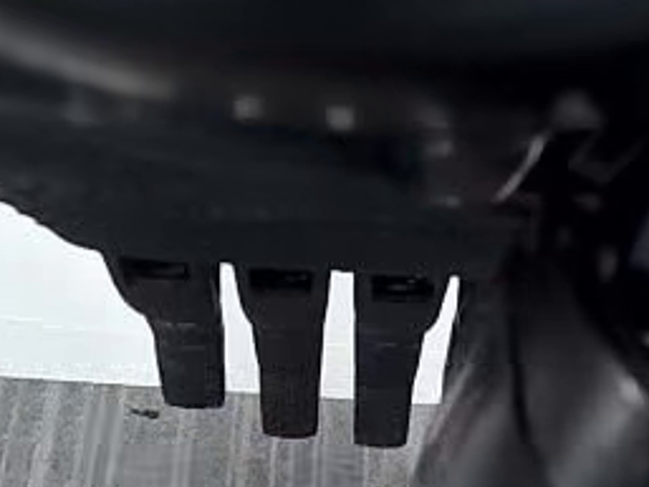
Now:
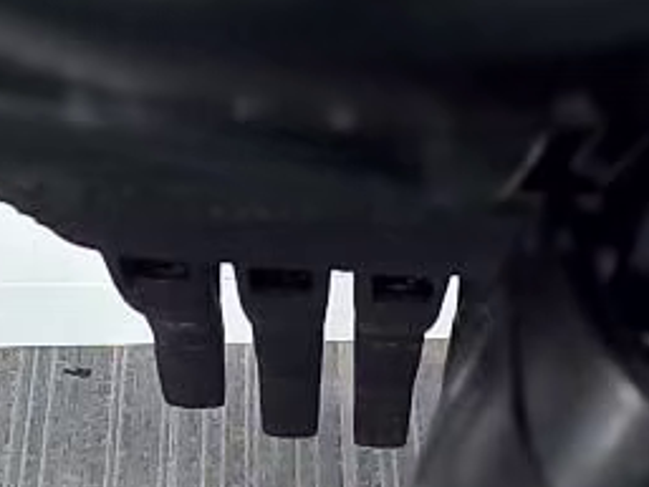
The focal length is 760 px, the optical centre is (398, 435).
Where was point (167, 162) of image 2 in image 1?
on the gripper
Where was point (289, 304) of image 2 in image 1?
on the gripper
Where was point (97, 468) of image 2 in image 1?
out of view
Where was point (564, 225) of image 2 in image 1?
on the gripper
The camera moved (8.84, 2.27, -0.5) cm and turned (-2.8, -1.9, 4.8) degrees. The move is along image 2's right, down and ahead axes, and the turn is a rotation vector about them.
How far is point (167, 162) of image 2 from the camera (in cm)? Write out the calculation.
In image 1: it moves with the camera, so can't triangulate
Depth ≈ 5.8 cm
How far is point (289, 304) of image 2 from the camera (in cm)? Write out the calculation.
In image 1: it moves with the camera, so can't triangulate
Depth ≈ 11.2 cm
